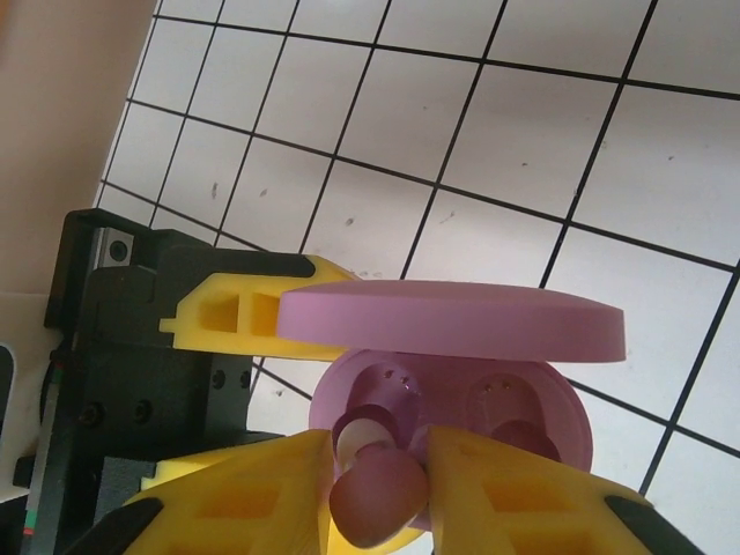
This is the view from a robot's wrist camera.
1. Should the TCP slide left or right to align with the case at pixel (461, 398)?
right
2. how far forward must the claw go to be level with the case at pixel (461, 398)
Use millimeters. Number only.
9
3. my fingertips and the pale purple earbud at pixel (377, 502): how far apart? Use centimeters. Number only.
1.2
